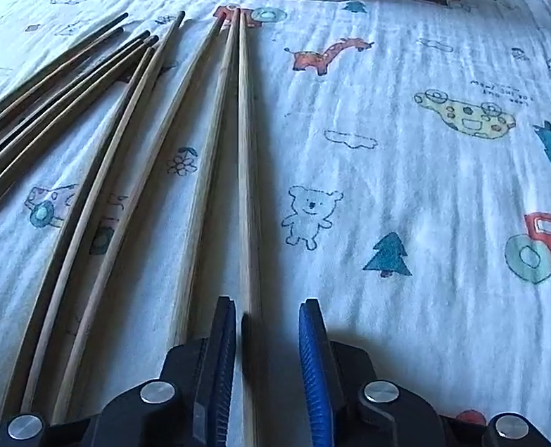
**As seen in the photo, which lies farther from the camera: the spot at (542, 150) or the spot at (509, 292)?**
the spot at (542, 150)

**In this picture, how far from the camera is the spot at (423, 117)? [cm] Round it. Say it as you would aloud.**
eighteen centimetres

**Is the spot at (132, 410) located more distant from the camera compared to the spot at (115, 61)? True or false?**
false

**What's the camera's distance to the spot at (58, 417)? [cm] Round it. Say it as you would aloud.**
eleven centimetres

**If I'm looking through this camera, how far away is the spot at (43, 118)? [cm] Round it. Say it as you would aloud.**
eighteen centimetres

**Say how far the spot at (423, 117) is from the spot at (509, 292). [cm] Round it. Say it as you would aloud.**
nine centimetres

